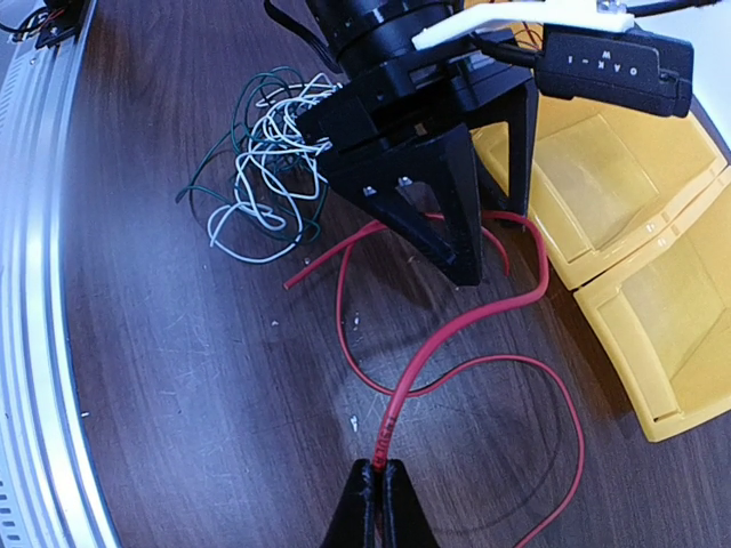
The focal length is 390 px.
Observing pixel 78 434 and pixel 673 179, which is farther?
pixel 673 179

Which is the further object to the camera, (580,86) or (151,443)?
(151,443)

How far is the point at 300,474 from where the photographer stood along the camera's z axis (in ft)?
0.666

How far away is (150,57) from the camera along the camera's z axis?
29.6 cm

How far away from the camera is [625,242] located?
191mm

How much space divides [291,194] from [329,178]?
7.6 cm

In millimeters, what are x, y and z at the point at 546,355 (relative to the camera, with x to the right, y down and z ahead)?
(115, 55, 233)

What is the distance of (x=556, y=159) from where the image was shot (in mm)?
278

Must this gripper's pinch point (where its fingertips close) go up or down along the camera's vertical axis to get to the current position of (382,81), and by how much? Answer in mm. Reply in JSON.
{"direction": "up", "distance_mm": 116}

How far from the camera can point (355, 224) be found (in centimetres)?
25.2

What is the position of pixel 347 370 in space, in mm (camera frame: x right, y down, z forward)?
(-14, 58, 224)

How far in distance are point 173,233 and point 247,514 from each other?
0.189 metres

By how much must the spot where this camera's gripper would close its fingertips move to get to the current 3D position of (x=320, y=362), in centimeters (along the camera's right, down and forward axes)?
(-3.2, -0.1, 13.2)

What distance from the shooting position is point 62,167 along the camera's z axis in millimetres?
254

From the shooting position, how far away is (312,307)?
234 millimetres

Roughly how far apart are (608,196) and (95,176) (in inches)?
16.45

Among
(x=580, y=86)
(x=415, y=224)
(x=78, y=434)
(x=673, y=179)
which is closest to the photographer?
(x=580, y=86)

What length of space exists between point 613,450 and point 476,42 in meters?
0.263

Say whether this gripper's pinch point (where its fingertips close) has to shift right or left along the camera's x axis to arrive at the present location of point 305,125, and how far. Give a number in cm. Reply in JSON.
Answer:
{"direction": "left", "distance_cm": 2.8}

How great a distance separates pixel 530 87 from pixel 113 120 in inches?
12.80

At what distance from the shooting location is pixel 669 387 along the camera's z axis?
185 mm

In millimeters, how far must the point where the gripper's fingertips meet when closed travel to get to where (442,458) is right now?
138

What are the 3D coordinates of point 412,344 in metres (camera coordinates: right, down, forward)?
(0.025, 0.044, 0.231)

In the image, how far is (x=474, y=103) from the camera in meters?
0.132

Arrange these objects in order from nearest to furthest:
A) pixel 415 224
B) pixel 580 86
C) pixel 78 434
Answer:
pixel 580 86, pixel 415 224, pixel 78 434

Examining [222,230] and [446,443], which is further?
[222,230]

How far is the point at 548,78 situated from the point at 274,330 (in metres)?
0.195
